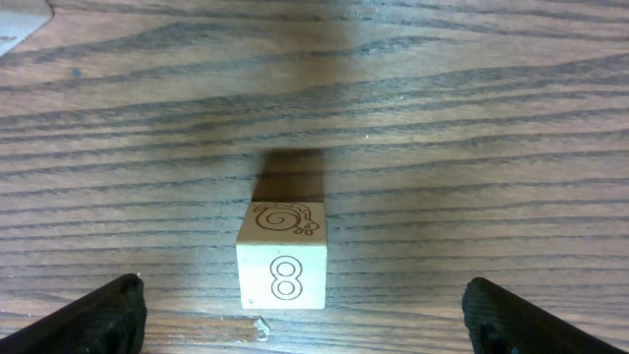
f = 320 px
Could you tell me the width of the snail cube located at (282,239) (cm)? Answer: 3 centimetres.
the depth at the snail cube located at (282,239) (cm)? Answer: 11 centimetres.
